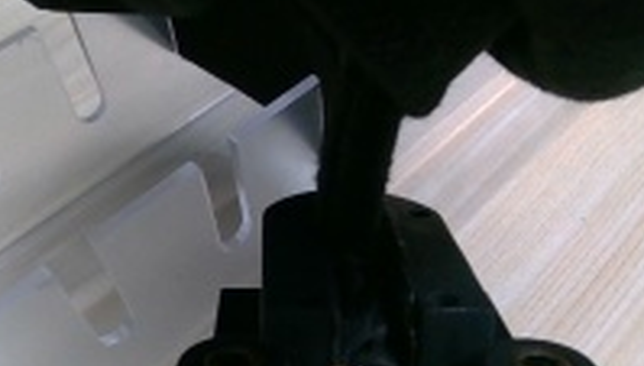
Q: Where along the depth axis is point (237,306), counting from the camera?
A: about 93 millimetres
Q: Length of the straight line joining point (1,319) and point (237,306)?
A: about 65 millimetres
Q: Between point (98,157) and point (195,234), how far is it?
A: about 72 millimetres
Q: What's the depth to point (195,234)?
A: about 168 millimetres
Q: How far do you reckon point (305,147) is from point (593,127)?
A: about 129 millimetres
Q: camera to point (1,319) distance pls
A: about 132 millimetres
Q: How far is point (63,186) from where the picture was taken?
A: about 219 millimetres
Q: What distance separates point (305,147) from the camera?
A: about 183 millimetres
